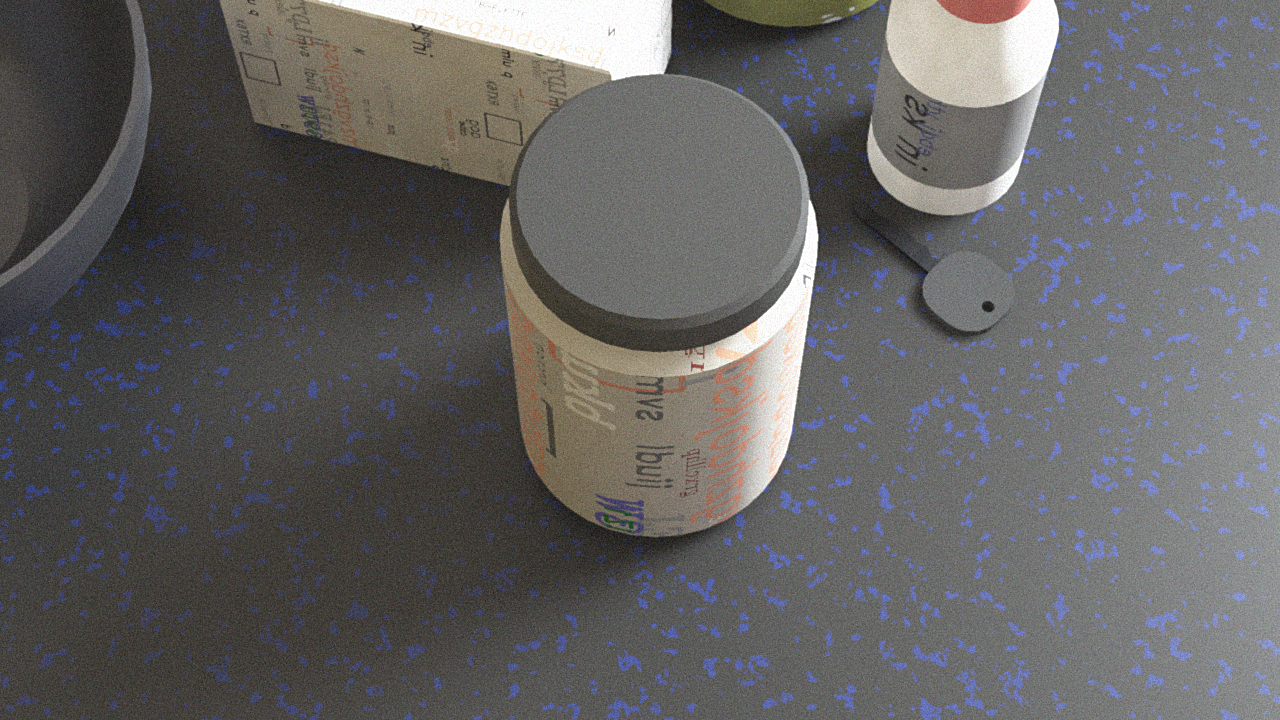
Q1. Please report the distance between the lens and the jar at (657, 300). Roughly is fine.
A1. I'd estimate 502 millimeters.

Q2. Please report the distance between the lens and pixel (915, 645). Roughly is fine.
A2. It's roughly 595 millimeters from the lens.

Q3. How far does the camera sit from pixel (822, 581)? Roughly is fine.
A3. It's 604 millimeters away.

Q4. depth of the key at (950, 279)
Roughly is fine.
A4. The depth is 646 millimeters.

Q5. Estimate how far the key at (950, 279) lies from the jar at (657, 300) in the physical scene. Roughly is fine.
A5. Close to 170 millimeters.

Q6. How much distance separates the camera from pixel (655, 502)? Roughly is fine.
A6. About 583 millimeters from the camera.

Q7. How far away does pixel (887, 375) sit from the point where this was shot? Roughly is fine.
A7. The depth is 635 millimeters.

